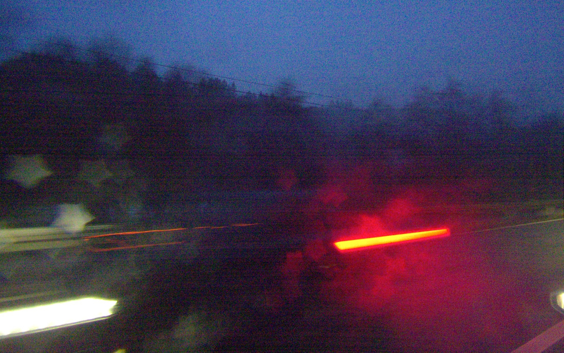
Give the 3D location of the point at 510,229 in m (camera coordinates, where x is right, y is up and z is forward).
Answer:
(6.56, -1.42, 8.39)

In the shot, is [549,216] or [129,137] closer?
[549,216]

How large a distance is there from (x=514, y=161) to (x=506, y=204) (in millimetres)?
48186

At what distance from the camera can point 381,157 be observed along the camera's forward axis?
3896 cm

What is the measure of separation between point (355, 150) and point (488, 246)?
2031 inches

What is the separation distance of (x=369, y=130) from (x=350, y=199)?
5432 cm

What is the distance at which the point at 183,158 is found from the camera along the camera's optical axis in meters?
33.9

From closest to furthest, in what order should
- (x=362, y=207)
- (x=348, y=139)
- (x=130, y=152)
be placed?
(x=362, y=207), (x=130, y=152), (x=348, y=139)

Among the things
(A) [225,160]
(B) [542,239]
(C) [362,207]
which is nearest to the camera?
(C) [362,207]

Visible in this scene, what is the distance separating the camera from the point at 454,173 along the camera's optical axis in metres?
37.0

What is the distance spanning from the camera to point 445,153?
125 feet

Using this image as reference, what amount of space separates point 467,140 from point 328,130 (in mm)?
36174

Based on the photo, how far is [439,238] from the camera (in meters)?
3.68

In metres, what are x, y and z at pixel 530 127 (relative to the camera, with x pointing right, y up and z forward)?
(20.68, 4.14, 24.25)

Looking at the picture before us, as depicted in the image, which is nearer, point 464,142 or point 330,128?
point 464,142

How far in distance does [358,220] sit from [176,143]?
30.5 meters

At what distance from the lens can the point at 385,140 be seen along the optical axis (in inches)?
2162

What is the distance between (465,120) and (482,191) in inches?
552

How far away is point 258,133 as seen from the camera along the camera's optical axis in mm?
26870

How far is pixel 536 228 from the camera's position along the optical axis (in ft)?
28.2

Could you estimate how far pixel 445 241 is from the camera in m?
3.69

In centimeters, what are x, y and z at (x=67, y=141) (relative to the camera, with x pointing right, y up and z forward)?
(-1774, 293, 2369)

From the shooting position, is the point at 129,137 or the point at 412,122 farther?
the point at 412,122
